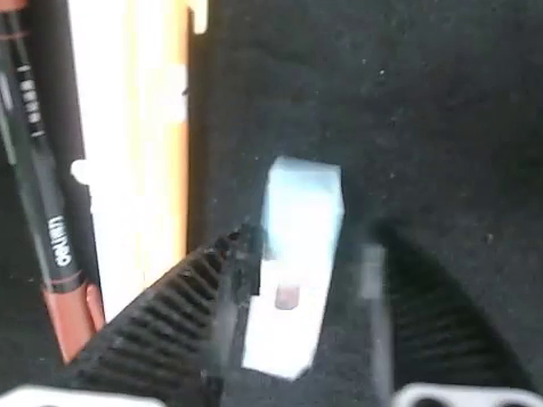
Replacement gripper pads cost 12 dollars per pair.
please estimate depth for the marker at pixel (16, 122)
11.9 cm
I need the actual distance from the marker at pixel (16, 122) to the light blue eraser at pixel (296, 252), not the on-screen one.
7.0 cm
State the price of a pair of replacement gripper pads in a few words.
12 dollars per pair
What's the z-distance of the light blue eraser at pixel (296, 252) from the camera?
12.5 cm
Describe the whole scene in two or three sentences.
A black gripper with ridged fingers reaches in from the bottom of the view toward a small white and pale blue block on a dark, speckled surface. On the left are a black and red pen and a bright white and orange object. The picture is somewhat blurry.
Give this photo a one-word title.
Stationery
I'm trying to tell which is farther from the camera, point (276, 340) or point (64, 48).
point (276, 340)
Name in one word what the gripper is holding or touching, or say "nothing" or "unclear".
Unclear
